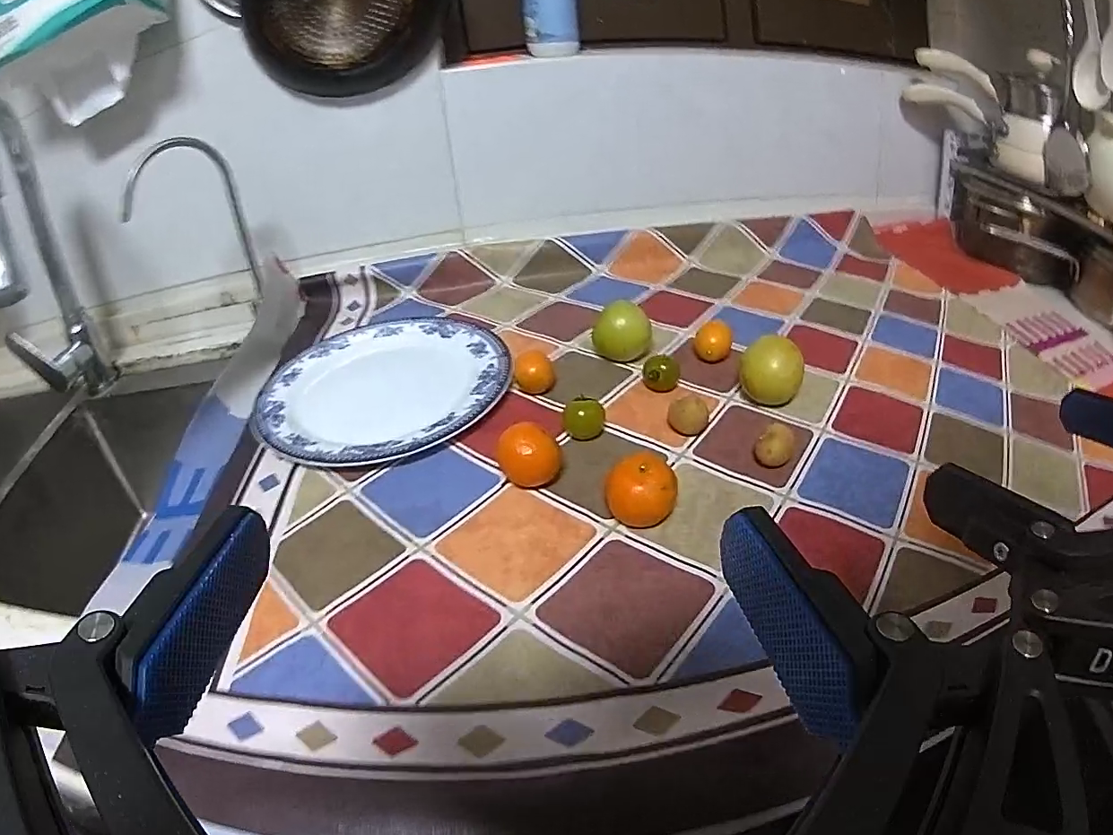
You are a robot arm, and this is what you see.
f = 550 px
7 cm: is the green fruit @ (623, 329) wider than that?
no
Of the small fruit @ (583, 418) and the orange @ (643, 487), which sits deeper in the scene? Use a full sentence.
Out of the small fruit @ (583, 418) and the orange @ (643, 487), the one further from the camera is the small fruit.
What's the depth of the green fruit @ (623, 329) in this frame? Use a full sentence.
In camera coordinates, the green fruit @ (623, 329) has a depth of 43.1 cm.
